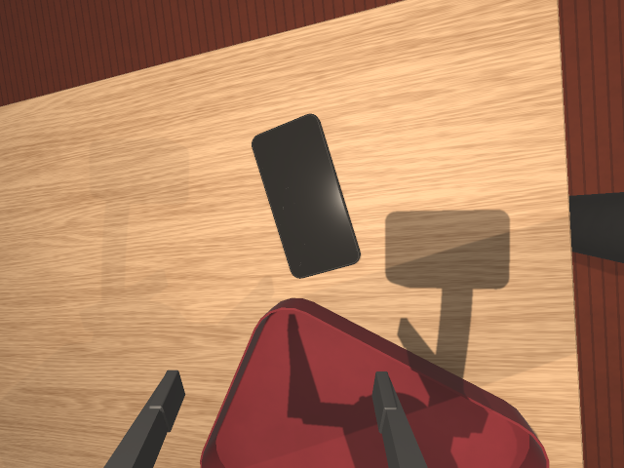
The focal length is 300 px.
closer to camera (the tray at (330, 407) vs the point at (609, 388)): tray at (330, 407)
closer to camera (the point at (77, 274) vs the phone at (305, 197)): phone at (305, 197)
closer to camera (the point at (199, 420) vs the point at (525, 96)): point at (525, 96)
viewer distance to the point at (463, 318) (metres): 0.282
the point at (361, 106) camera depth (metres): 0.287
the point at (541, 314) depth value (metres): 0.267
